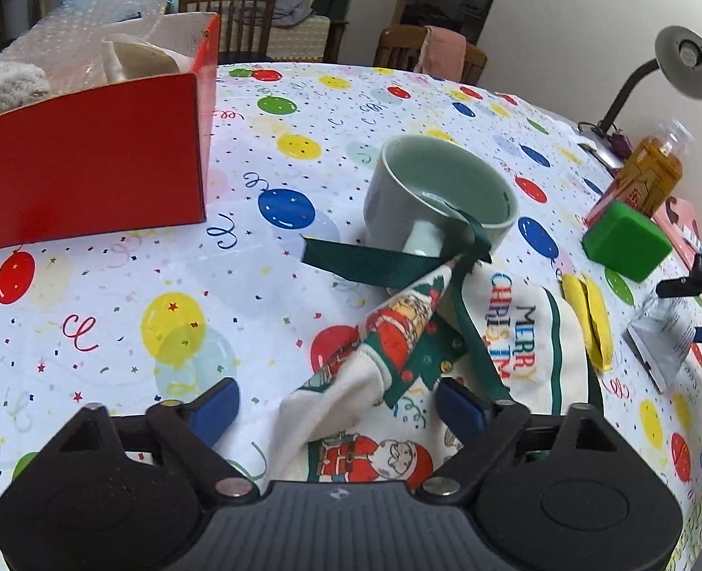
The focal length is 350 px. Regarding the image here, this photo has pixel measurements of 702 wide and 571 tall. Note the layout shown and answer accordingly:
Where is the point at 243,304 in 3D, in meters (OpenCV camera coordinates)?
(-0.059, 0.010, 0.188)

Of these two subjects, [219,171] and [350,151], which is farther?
[350,151]

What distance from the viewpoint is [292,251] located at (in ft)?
0.722

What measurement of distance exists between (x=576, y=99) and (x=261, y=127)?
92.3 cm

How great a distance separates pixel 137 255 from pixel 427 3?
4007 millimetres

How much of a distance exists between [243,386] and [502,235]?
5.98 inches

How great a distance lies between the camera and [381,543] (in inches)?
1.68

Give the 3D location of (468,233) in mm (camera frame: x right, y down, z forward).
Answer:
(53, -24, 153)

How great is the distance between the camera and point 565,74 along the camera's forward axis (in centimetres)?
74.3

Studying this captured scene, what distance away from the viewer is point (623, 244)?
28.5 cm

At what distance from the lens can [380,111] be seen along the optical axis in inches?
15.18

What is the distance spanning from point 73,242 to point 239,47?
1584mm

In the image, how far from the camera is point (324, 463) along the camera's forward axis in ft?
0.444

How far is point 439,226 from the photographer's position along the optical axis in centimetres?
15.8

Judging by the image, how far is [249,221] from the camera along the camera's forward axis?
0.746ft

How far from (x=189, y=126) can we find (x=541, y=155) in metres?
0.482

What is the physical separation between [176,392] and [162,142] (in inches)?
5.13

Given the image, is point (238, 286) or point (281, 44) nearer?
point (238, 286)

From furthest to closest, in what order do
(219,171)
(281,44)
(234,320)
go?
(281,44), (219,171), (234,320)

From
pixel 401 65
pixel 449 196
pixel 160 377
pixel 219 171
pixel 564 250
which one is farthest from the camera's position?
pixel 401 65

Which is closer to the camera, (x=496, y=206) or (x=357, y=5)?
(x=496, y=206)

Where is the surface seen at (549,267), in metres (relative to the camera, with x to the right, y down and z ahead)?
(0.176, -0.017, 0.279)

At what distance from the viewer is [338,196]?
26.4 centimetres
